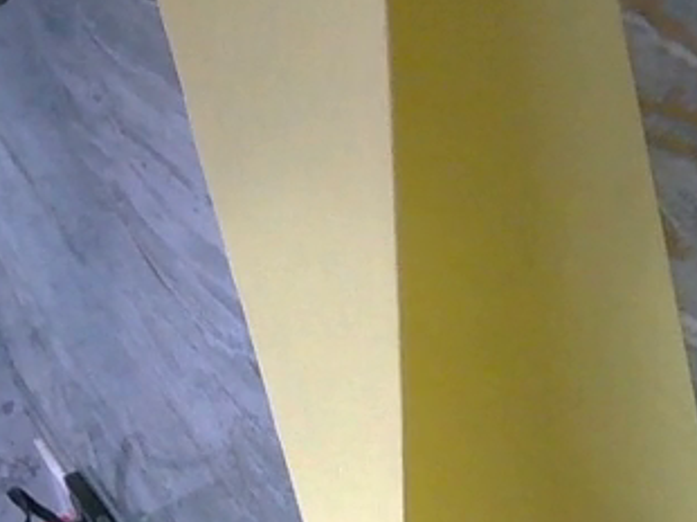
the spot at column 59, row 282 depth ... 36 cm.
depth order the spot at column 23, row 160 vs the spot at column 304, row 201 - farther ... The spot at column 23, row 160.
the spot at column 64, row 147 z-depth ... 27 cm.
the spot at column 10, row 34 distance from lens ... 28 cm.
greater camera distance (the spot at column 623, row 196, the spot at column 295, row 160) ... The spot at column 295, row 160.
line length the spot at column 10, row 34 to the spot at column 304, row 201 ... 19 cm.
